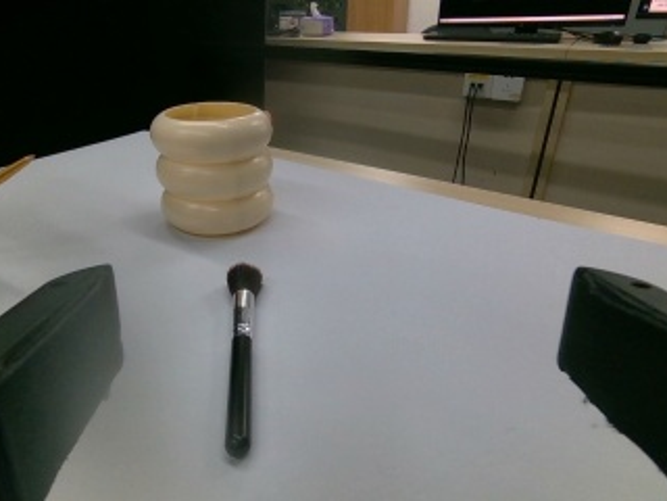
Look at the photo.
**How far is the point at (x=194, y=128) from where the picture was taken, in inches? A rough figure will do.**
13 inches.

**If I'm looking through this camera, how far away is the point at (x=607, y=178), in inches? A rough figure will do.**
55 inches.

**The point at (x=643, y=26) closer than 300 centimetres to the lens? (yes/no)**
Yes.

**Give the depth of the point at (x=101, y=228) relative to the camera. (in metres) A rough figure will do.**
0.40 metres.

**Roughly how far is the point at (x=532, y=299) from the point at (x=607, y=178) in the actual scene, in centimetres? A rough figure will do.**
128 centimetres.

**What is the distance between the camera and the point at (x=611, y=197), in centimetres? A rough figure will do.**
140 centimetres.

